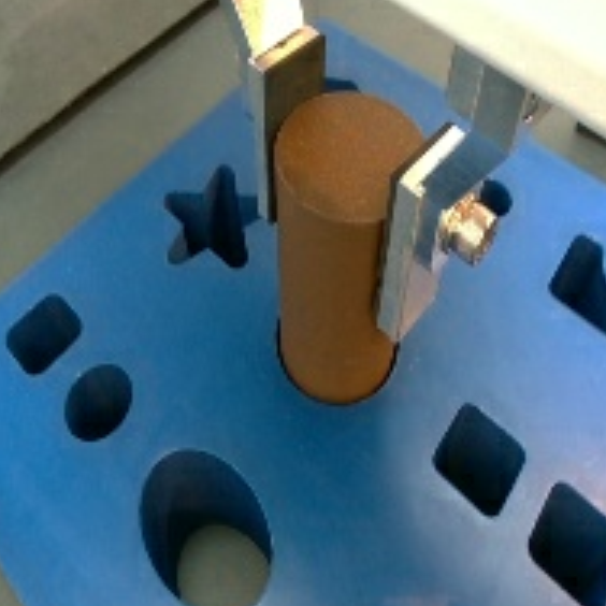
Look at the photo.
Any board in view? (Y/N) Y
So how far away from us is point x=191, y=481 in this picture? roughly 17.5 cm
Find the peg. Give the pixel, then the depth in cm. x=336, y=249, 13.3 cm
